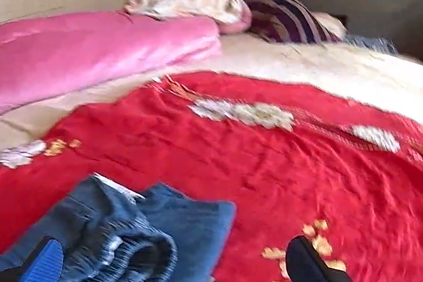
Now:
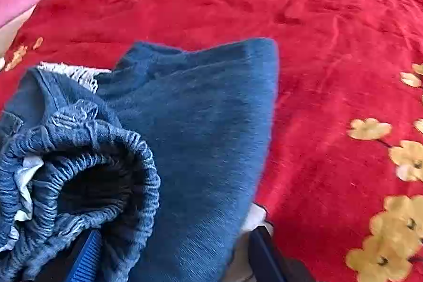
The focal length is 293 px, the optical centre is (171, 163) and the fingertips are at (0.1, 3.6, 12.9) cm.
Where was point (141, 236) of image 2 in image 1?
out of view
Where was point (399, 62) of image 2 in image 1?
[306, 219]
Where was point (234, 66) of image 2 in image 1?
[211, 214]
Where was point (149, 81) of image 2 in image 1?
[165, 209]
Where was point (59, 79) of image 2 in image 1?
[116, 193]
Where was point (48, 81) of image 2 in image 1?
[109, 192]
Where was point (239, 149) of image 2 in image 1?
[206, 251]
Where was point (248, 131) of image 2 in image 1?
[212, 245]
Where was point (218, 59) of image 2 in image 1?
[204, 208]
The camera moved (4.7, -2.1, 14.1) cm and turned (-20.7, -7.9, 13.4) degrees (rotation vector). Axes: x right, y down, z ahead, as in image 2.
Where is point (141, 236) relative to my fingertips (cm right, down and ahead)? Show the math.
Same point in image 1: out of view, so can't triangulate
Depth by eye: about 10.0 cm
Right of the camera = (x - centre x) * depth / focal length = (141 - 171) * 10.0 / 293 = -1.0 cm
Down from the camera = (y - centre y) * depth / focal length = (236 - 163) * 10.0 / 293 = 2.5 cm
From the fingertips = (right, down, depth) - fingertips = (-1.0, 2.5, 10.0) - (0.1, 3.6, 12.9) = (-1.1, -1.1, -2.9) cm
Would closing now pinch that exact spot? maybe
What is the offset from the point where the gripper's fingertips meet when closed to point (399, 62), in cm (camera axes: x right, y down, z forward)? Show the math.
Same point in image 1: (306, 219)
Lens distortion: too large to triangulate
Depth by eye: about 13.4 cm
Right of the camera: about 14.3 cm
Down from the camera: about -6.3 cm
From the fingertips = (right, down, depth) - fingertips = (14.3, -6.3, 13.4) - (0.1, 3.6, 12.9) = (14.2, -9.9, 0.5) cm
Would closing now pinch that exact spot? no
